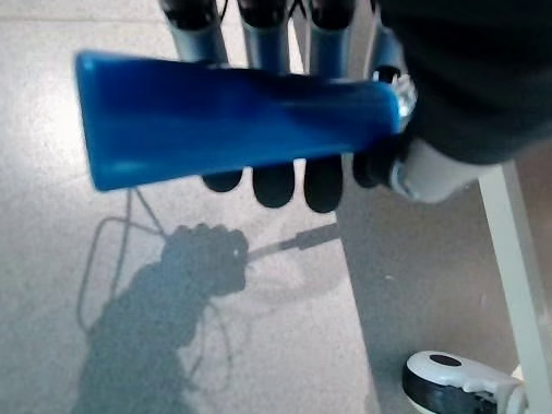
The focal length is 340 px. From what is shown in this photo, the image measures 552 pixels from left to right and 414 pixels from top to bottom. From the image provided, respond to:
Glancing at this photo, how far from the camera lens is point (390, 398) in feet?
1.80

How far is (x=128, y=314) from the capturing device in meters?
0.39

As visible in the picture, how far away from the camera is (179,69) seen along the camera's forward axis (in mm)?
102

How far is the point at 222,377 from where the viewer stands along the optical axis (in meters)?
0.42

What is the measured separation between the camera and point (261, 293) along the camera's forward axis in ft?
1.55

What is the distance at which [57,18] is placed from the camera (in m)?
0.41

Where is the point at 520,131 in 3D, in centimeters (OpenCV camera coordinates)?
(5.0, -1.5, 6.6)

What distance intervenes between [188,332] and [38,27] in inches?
14.74

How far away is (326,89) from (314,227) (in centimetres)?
40.8

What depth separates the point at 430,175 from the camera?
10.8 cm

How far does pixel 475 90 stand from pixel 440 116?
0.01m

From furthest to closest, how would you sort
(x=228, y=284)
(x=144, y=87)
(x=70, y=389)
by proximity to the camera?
(x=228, y=284) → (x=70, y=389) → (x=144, y=87)

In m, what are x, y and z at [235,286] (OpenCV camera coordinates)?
(-0.053, 0.105, 0.454)

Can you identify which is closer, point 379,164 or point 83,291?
point 379,164

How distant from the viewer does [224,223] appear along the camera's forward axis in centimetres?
46.7

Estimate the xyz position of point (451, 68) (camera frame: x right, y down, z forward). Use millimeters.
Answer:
(32, -26, 61)

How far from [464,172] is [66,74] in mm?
444

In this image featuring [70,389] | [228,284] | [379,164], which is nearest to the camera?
[379,164]

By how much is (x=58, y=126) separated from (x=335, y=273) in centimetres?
40.1

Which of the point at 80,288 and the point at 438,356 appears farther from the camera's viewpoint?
the point at 438,356

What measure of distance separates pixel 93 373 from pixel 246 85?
373 mm

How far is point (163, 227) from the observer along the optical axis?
429 mm

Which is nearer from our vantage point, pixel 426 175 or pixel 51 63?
pixel 426 175
